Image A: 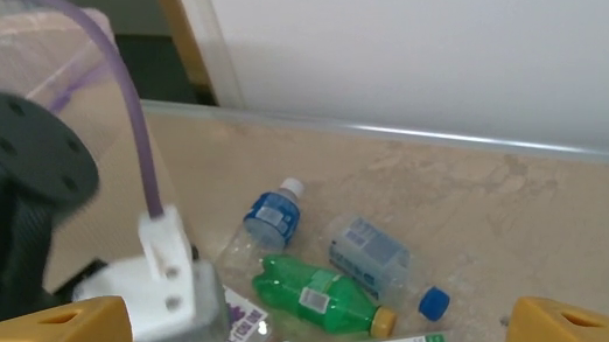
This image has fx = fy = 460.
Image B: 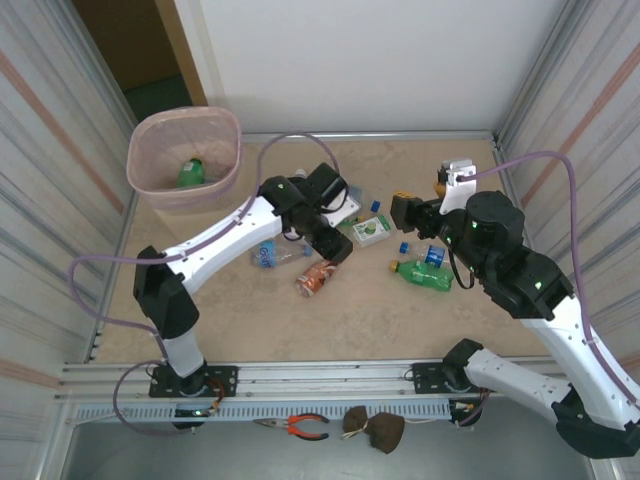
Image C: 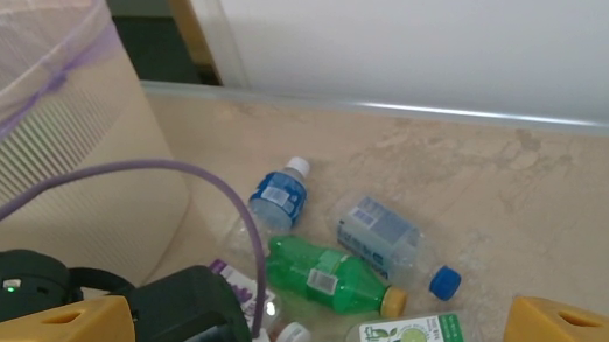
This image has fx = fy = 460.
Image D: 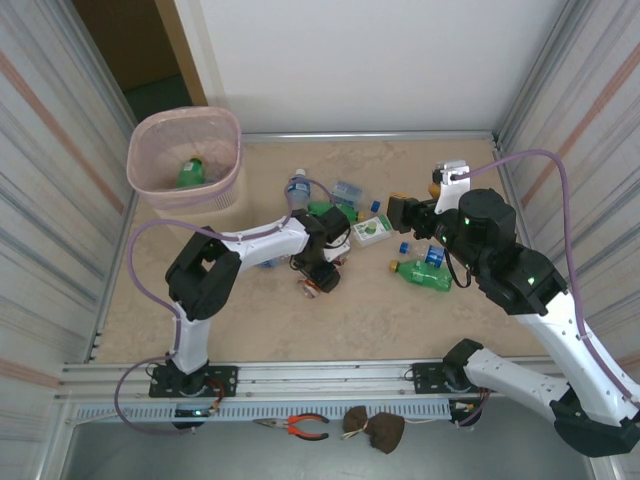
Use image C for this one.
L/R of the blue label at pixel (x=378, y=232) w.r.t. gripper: Right
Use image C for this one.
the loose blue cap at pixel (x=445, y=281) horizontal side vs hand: Right
